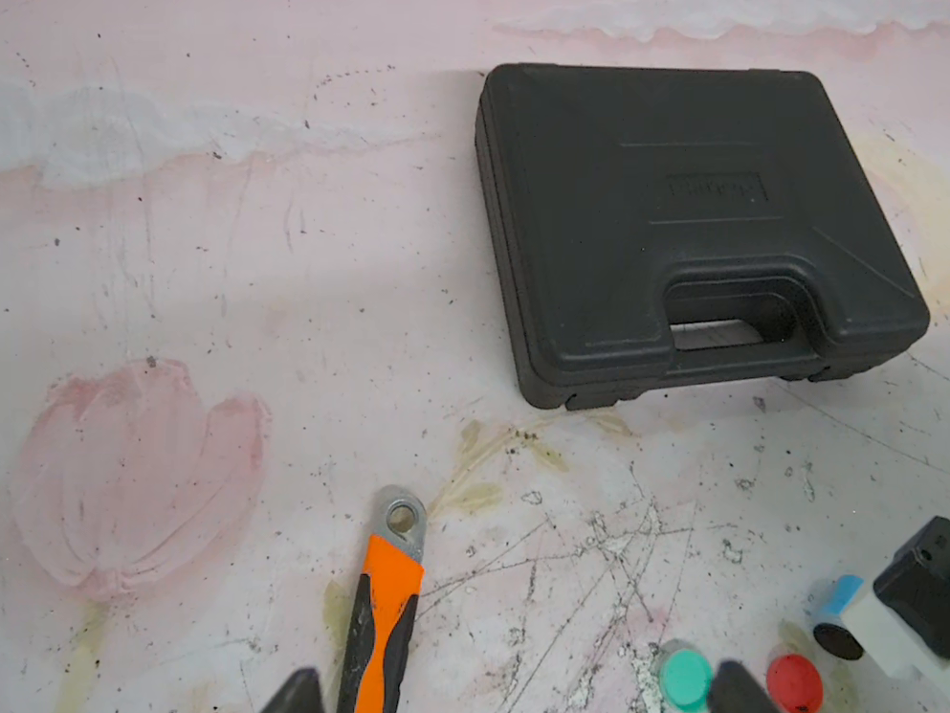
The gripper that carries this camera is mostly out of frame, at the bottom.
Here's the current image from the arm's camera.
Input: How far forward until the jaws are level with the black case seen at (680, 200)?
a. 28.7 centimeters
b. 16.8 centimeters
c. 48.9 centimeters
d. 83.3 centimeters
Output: a
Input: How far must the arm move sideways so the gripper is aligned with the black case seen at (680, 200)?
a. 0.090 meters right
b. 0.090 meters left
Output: a
